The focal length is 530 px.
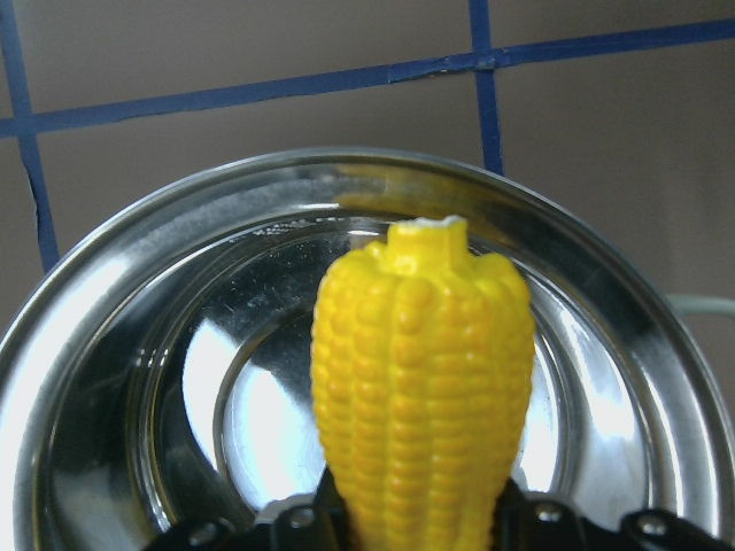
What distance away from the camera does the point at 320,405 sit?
11.6 centimetres

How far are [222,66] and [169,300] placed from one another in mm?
138

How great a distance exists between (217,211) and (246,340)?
0.11 metres

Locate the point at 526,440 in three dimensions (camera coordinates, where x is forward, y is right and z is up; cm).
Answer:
(23.6, 7.0, -7.2)

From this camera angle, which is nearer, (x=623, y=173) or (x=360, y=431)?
(x=360, y=431)

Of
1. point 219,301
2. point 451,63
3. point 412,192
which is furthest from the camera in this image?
point 451,63

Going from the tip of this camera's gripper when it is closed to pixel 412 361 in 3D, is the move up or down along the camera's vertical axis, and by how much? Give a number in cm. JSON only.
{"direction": "up", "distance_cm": 4.2}

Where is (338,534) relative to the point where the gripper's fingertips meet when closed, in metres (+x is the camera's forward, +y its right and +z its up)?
(-0.042, -0.019, 0.001)

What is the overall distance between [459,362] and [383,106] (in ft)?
0.70

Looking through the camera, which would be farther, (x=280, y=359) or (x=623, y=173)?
(x=623, y=173)

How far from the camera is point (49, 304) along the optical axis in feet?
0.55

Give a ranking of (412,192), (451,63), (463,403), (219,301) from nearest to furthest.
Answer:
(463,403), (412,192), (219,301), (451,63)

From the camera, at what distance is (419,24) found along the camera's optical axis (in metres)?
0.28

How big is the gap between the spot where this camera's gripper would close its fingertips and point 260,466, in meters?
0.13

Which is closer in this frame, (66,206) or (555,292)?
(555,292)

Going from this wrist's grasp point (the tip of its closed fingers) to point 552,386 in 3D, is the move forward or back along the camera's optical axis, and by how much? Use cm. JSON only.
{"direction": "forward", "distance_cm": 8.4}

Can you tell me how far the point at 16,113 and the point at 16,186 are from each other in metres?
0.04

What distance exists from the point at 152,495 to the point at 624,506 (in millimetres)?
202

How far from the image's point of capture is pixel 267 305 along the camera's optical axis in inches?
10.20

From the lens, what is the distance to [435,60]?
0.28 meters

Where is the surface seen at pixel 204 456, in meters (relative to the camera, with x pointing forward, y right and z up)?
(0.263, -0.081, -0.088)

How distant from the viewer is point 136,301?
0.19 m

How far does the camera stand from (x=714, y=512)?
0.549ft

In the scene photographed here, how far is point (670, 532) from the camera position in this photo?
10.2 centimetres

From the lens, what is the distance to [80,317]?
173mm

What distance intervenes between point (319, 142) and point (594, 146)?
148 mm

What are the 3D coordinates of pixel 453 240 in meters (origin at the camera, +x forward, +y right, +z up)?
(0.111, 0.017, 0.008)
